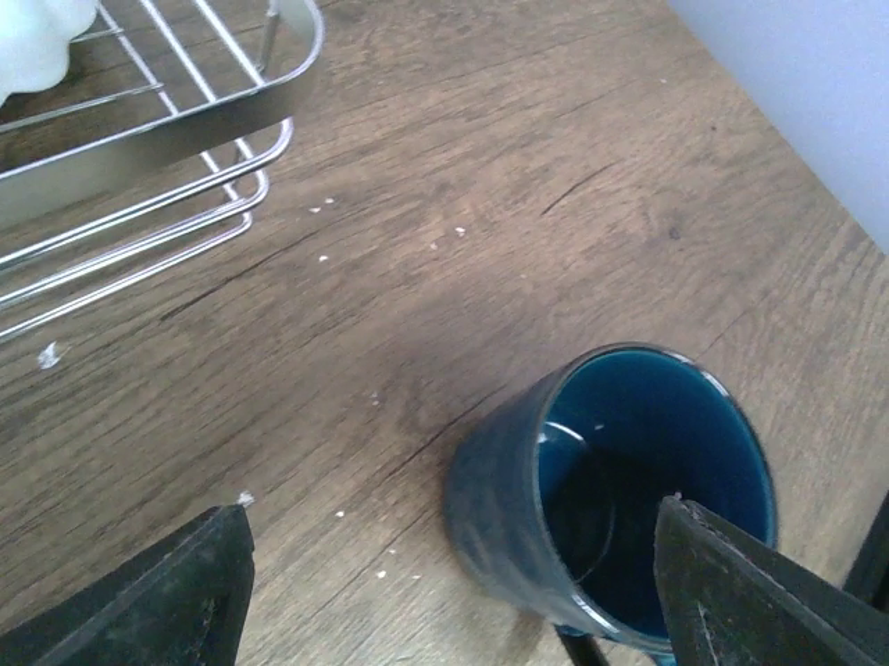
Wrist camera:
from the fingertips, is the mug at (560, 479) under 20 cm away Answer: Yes
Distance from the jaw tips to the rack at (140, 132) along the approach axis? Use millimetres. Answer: 46 mm
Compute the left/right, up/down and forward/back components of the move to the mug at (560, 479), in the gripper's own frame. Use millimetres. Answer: Right by 47 mm / down by 83 mm / forward by 116 mm
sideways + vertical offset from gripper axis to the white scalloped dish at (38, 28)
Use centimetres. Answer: Left by 14.4 cm / up by 9.0 cm
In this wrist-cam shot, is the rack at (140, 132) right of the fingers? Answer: No
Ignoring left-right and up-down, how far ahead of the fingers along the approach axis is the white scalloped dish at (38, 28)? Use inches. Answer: 5.7 in
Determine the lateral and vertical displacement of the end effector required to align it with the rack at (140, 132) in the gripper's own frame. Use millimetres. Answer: Left by 64 mm / up by 63 mm
